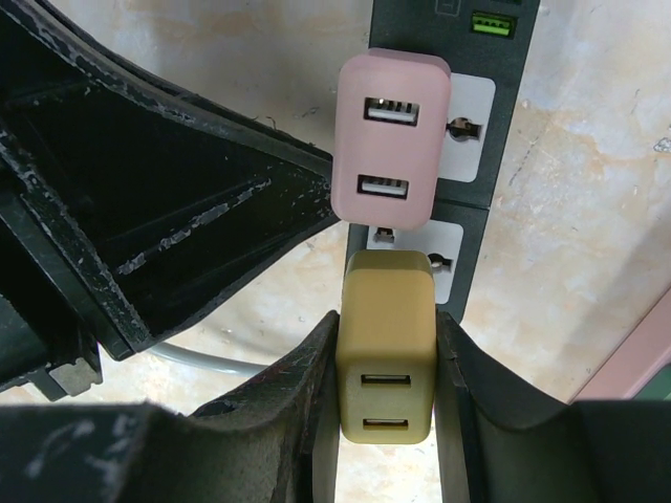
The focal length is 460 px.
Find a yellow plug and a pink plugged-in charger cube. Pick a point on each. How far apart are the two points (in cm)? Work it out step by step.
Yellow plug: pixel (387, 311), depth ≈ 12.0 cm
Pink plugged-in charger cube: pixel (393, 89), depth ≈ 10.1 cm
Gap in the image plane ≈ 5.2 cm
Depth gap = 12.0 − 10.1 = 1.9 cm
Total distance = √(gap in the image plane² + depth gap²) = √(5.2² + 1.9²) = 5.5 cm
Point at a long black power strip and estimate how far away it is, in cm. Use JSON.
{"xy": [474, 31], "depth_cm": 13.5}
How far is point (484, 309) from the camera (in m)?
0.21
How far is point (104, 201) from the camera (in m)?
0.10
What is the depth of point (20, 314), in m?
0.09
